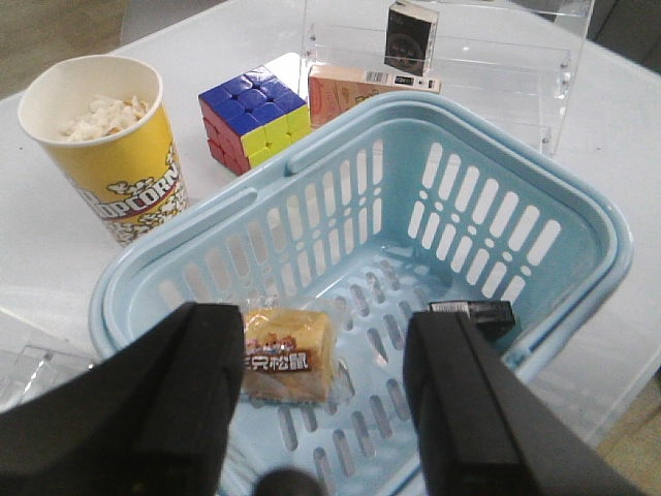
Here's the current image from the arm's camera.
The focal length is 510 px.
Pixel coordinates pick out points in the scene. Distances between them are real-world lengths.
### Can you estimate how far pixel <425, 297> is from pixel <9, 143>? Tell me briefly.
Looks like 0.561 m.

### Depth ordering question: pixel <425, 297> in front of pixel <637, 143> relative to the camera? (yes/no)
yes

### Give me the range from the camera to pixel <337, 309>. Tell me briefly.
About 0.502 m from the camera.

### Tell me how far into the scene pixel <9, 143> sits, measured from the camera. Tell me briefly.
That's 0.660 m.

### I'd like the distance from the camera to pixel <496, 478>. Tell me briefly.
The depth is 0.072 m.

